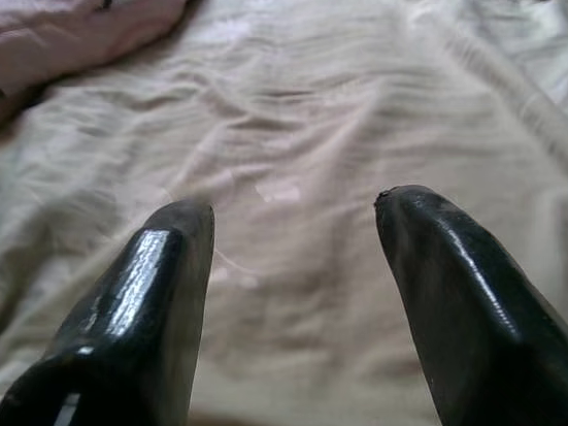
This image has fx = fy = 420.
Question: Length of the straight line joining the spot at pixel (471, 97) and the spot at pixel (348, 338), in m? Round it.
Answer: Approximately 0.24 metres

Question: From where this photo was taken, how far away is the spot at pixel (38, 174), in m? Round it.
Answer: Approximately 0.33 metres

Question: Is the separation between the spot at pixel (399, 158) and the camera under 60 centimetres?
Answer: Yes

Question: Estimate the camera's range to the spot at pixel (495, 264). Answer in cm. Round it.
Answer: Approximately 6 centimetres

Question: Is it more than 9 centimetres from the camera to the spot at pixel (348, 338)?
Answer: Yes

